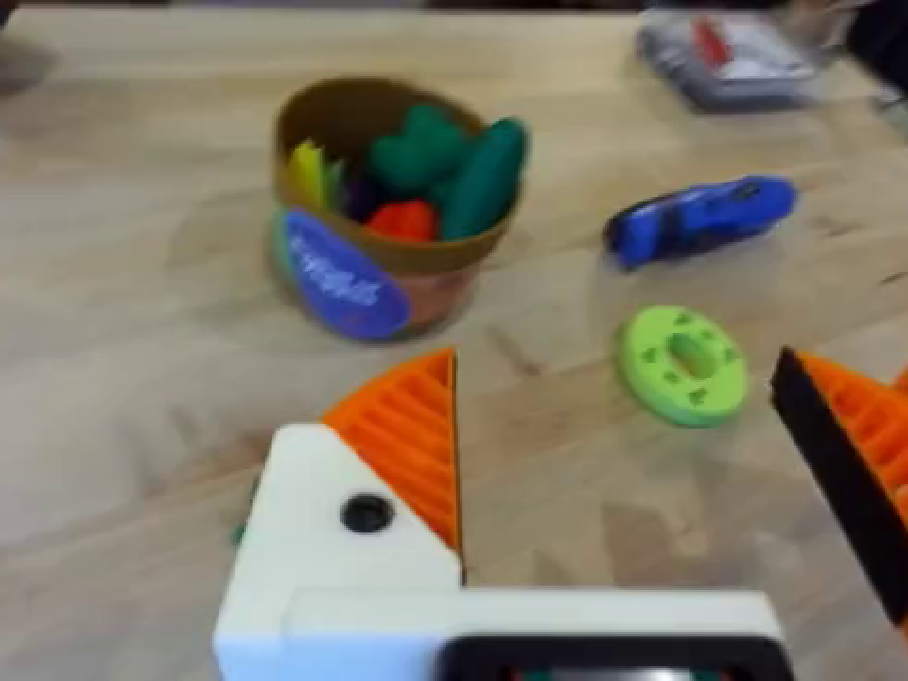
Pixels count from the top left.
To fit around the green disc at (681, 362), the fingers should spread 0.09 m.
